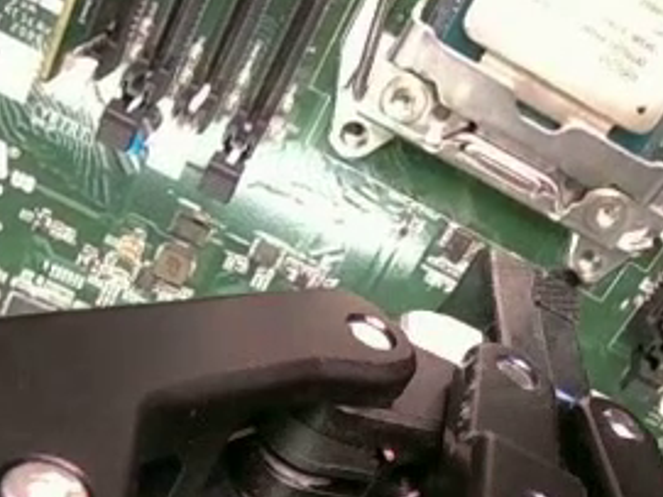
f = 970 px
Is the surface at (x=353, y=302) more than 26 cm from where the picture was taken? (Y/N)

N

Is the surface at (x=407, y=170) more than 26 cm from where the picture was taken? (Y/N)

N

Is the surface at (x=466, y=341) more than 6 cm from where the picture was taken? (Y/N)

Y

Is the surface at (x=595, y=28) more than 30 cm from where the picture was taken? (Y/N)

N

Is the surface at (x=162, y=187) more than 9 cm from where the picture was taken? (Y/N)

Y

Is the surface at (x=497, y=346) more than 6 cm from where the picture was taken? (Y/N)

Y

